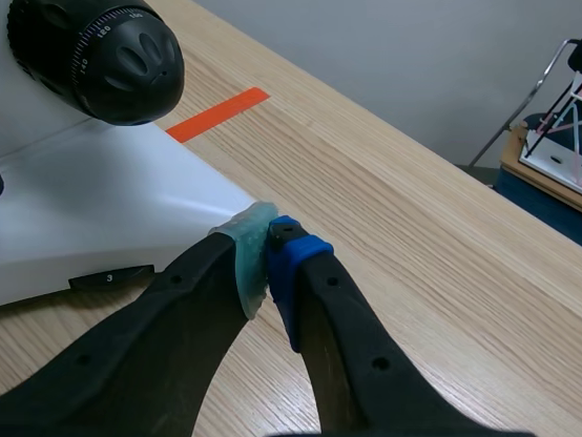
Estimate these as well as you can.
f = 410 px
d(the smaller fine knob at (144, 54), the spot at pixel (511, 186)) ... 885 millimetres
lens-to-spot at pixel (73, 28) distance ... 155 millimetres
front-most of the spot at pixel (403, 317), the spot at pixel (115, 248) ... The spot at pixel (115, 248)
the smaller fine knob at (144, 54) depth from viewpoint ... 161 millimetres
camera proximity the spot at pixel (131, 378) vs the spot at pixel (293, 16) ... The spot at pixel (131, 378)
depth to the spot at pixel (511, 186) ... 868 millimetres
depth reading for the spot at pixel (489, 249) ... 312 millimetres
